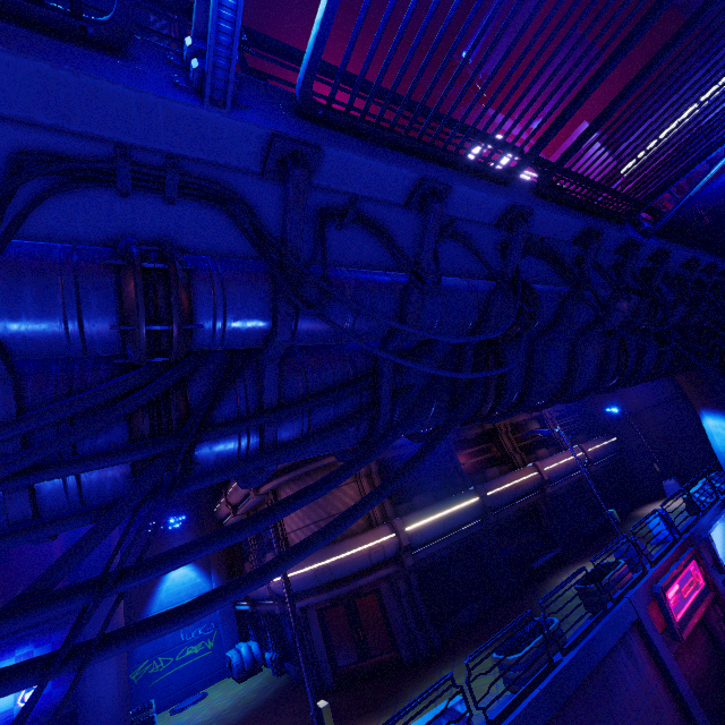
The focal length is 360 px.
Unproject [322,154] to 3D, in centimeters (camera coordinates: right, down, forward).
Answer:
(-33, -171, 299)

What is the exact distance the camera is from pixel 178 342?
293cm

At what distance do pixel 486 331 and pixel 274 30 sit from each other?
62.2 m

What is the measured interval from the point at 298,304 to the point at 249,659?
23.3 m

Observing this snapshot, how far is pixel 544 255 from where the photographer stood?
235 inches

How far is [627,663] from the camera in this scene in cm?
1022

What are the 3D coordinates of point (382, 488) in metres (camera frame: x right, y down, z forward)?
(0.21, 1.33, 3.82)

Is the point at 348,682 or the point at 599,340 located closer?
the point at 599,340

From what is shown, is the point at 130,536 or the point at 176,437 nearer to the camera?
the point at 176,437

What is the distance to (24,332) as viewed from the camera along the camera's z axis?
96.1 inches

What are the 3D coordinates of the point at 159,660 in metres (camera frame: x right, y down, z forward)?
(-11.02, 16.17, 19.64)

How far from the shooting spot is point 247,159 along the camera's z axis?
2.81 meters

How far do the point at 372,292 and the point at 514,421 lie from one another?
21730 mm

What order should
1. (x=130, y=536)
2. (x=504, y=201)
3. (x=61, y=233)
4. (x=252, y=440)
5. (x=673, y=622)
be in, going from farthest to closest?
1. (x=130, y=536)
2. (x=673, y=622)
3. (x=504, y=201)
4. (x=252, y=440)
5. (x=61, y=233)

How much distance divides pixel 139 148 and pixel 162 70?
517 millimetres

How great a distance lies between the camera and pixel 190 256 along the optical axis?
3129 mm

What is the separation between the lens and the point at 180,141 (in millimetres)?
2537

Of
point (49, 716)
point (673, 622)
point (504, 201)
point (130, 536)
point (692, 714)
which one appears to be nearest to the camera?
point (504, 201)

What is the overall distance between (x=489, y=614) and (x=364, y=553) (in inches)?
249

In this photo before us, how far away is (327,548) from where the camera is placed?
13.9 metres

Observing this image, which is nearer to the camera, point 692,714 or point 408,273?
point 408,273

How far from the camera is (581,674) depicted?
9.06 metres

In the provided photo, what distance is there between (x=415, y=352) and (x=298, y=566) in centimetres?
1233
